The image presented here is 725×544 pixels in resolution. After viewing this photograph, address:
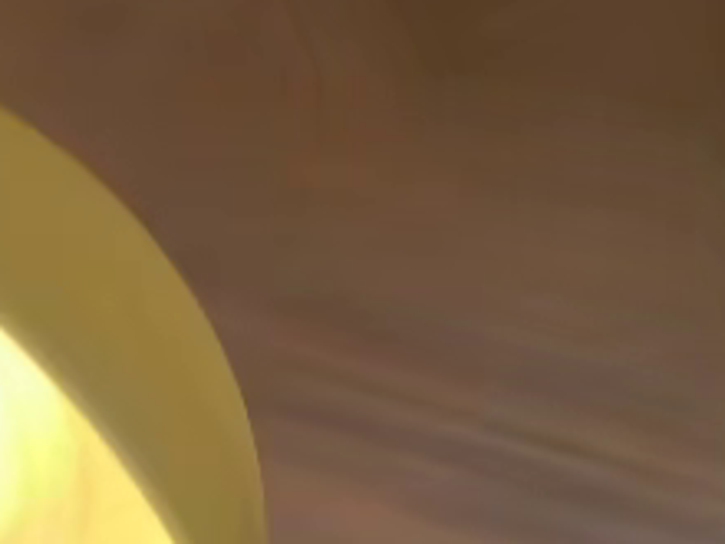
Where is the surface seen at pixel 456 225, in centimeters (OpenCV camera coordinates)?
(2.0, -1.1, 24.3)

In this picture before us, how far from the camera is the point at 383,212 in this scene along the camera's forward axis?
24.2cm

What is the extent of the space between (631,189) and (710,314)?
0.034m

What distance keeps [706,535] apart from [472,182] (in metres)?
0.100

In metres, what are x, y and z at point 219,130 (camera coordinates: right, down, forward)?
(-0.033, -0.032, 0.238)

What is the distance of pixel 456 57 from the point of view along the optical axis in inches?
9.26

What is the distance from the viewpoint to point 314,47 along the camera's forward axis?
0.235m

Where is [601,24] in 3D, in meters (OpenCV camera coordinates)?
(0.051, -0.053, 0.233)

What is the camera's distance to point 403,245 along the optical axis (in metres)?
0.244

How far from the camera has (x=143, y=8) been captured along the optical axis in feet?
0.764

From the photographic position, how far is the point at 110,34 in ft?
0.768

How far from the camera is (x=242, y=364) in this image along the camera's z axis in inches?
9.82

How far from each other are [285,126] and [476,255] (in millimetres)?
52

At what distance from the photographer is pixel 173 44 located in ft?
0.769

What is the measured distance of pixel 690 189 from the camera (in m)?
0.241

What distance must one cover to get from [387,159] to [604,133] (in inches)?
1.88

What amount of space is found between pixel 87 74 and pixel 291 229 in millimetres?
58

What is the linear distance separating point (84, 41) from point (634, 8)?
12.0cm
